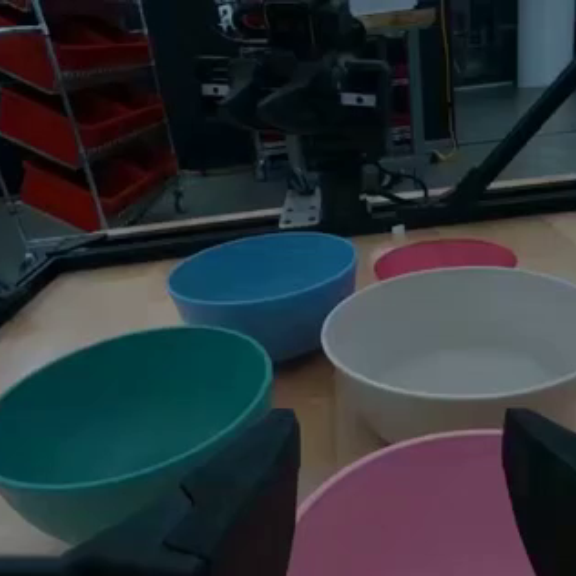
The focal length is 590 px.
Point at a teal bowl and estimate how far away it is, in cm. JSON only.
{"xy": [93, 436], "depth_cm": 35.4}
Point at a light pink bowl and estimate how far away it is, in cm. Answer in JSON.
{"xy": [411, 575], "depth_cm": 24.8}
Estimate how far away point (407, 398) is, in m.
0.294
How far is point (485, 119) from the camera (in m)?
4.867
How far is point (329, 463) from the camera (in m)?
0.354
